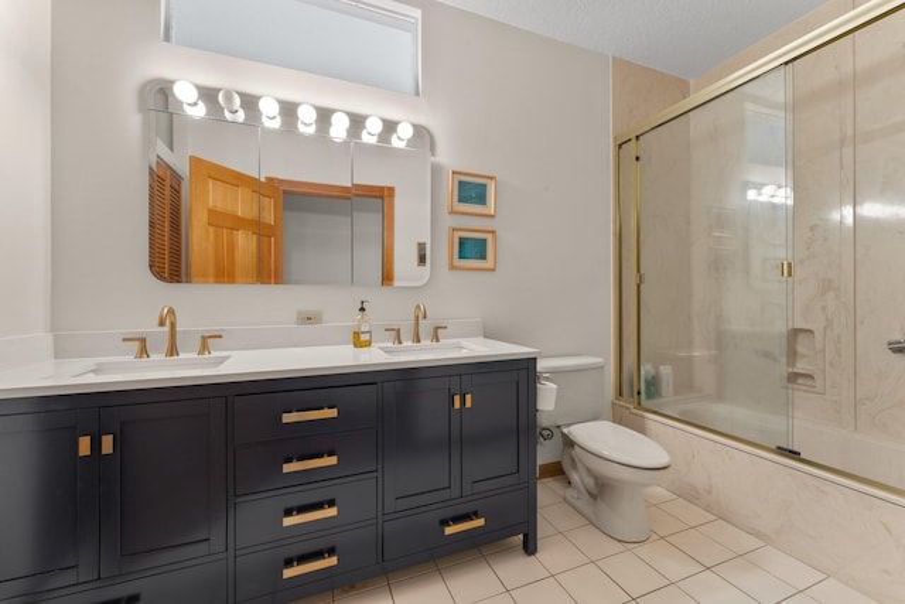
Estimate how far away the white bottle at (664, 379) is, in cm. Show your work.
Opposite edges: (665, 364), (666, 397)
Physical span ~ 21.1 cm
Apparent span = sqrt((666 - 665)**2 + (397 - 364)**2) = 33 px
Focal length ~ 380 px
Depth = focal length * physical span / apparent span = 380 * 21.1 / 33 = 243.0 cm
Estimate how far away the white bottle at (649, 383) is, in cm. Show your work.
Opposite edges: (648, 362), (648, 400)
Physical span ~ 24.4 cm
Apparent span = 400 - 362 = 38 px
Depth = focal length * physical span / apparent span = 380 * 24.4 / 38 = 244.0 cm
